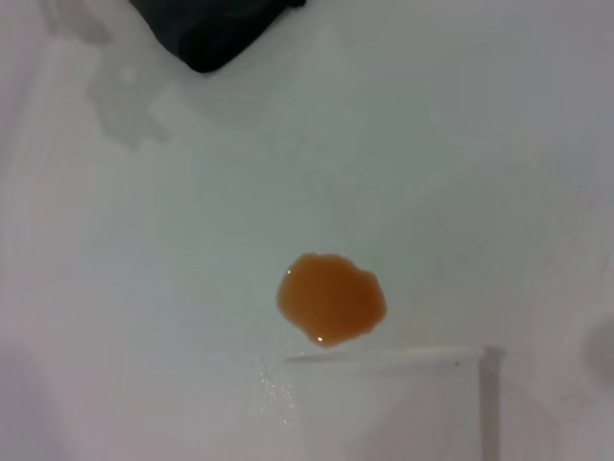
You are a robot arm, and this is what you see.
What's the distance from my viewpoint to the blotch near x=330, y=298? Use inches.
10.4 in
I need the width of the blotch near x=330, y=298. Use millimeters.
47 mm
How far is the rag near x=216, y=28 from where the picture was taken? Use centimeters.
28.6 cm
